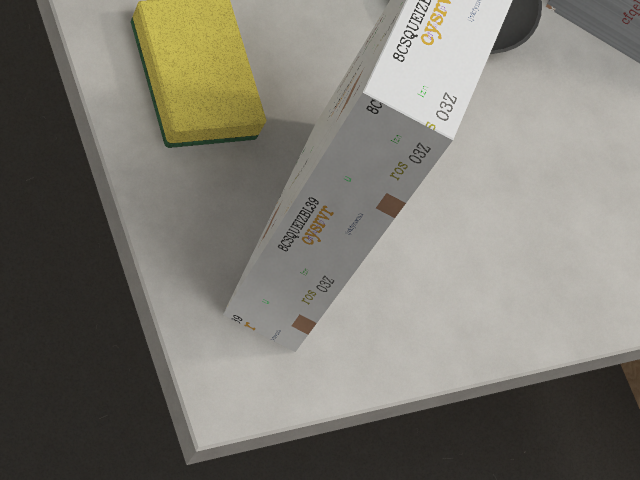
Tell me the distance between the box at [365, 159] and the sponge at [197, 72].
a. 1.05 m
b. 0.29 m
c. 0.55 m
b
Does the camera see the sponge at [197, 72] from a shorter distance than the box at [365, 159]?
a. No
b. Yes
a
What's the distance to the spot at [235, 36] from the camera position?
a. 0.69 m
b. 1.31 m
b
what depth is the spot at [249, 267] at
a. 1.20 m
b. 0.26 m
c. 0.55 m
a
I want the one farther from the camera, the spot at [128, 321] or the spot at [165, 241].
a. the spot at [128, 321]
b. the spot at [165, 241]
a
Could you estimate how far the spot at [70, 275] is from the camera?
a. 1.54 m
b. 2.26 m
b
